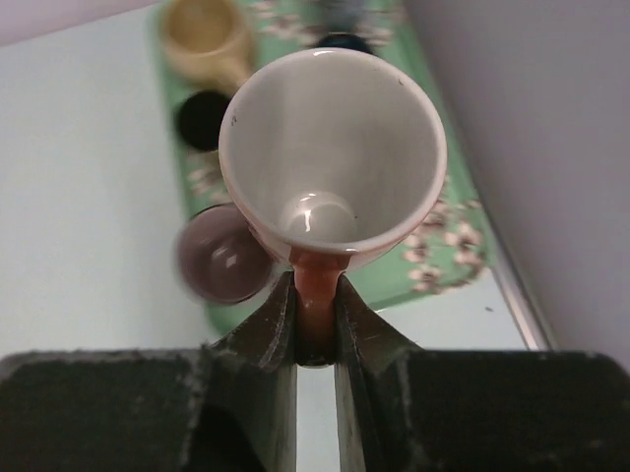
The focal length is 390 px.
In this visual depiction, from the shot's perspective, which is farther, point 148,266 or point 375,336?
point 148,266

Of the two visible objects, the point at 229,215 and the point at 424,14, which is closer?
the point at 229,215

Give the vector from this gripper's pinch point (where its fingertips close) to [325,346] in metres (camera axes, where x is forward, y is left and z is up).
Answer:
(-0.031, -0.003, -0.016)

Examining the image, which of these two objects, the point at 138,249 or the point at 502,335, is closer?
the point at 502,335

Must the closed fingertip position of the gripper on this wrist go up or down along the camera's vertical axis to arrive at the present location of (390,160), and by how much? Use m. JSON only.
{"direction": "up", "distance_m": 0.046}

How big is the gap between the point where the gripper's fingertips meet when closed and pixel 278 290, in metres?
0.029

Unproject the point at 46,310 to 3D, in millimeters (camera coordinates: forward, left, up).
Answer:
(402, 288, -76)

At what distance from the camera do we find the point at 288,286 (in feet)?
0.414

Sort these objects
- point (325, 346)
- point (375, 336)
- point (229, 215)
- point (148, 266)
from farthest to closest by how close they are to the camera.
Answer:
point (148, 266)
point (229, 215)
point (325, 346)
point (375, 336)

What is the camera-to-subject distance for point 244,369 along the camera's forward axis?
0.041 m

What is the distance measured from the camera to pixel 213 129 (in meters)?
0.370

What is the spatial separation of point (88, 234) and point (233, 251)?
0.168m

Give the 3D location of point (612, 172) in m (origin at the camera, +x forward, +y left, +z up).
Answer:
(0.294, -0.227, 0.051)

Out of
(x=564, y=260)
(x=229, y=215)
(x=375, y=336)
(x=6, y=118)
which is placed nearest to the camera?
(x=375, y=336)

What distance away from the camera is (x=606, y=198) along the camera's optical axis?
0.307 m

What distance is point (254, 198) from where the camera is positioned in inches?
5.29

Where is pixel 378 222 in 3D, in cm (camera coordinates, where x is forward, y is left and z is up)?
(15.5, -2.4, 0.6)

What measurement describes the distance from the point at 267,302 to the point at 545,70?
0.343m

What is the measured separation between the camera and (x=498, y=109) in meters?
0.406

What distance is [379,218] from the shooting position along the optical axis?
0.507 ft

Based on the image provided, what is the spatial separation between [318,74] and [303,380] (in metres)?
0.318

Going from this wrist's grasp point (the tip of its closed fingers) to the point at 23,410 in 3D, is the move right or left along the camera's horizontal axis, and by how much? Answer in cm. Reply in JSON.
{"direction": "left", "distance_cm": 2.3}

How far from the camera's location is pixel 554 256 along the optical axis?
389 millimetres

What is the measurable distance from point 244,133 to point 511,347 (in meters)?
0.370

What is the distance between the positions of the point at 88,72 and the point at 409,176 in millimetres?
495

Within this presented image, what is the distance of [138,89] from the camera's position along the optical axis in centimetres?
46.1

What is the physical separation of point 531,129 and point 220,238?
0.319 metres
